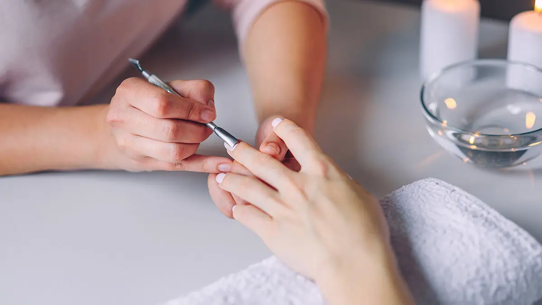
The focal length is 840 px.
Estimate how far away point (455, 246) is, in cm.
61.4
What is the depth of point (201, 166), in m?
0.72
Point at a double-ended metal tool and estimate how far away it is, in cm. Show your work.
Pixel: (170, 89)
Opposite edges: (129, 59), (235, 143)
Size in the image = sqrt((235 - 129)^2 + (143 - 59)^2) = 135 px
Real size: about 11.5 cm
Distance from the camera = focal length * real size / size in the image = 840 * 11.5 / 135 = 71.6 cm
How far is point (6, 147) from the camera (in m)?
0.77
